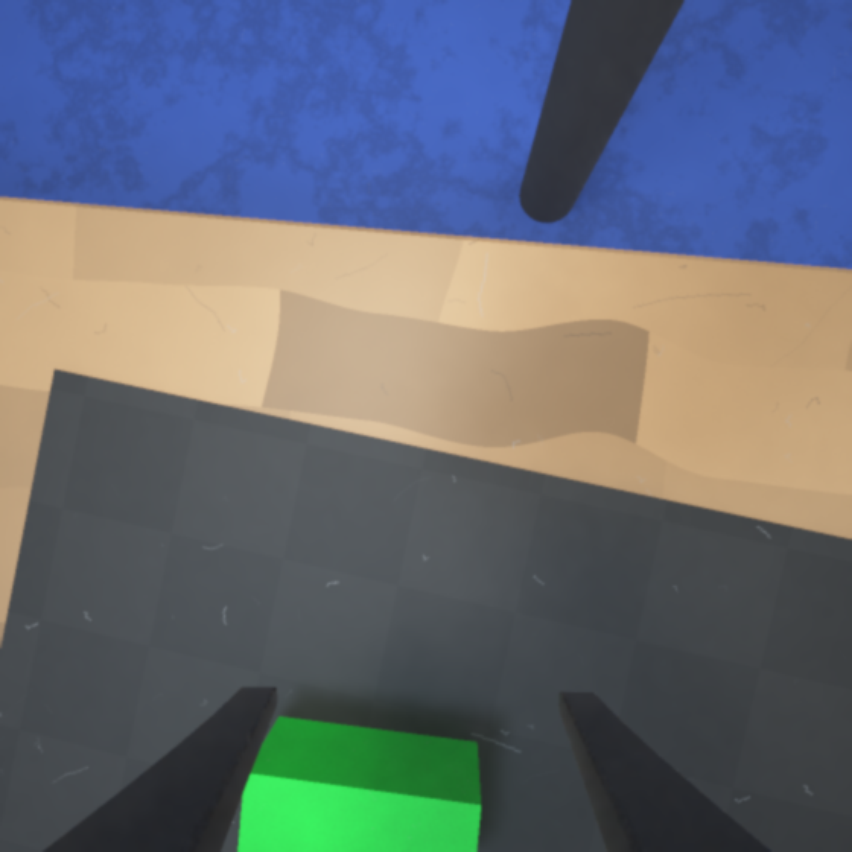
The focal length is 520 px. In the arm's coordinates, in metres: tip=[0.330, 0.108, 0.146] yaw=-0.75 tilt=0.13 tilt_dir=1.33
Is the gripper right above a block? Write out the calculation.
Block: at (359, 791)
Going straight down, the gripper lands at: (437, 561)
Offset right in the image ≈ -0.021 m
Offset up in the image ≈ -0.062 m
Image right, in the arm's axes = (cos(yaw), sin(yaw)) = (cos(-0.75), sin(-0.75)) = (0.732, -0.682)
Image up, in the arm's axes = (-sin(yaw), cos(yaw)) = (0.682, 0.732)
Move = offset right * image right + offset up * image up = -0.021 * (0.732, -0.682) + (-0.062) * (0.682, 0.732) = (-0.058, -0.031) m
Target = tip + move = (0.330, 0.108) + (-0.058, -0.031) = (0.272, 0.077) m
Length of the move = sqrt((-0.058)^2 + (-0.031)^2) = 0.066 m
Lined up (within 0.02 m)? 0.066 >= 0.02, so no
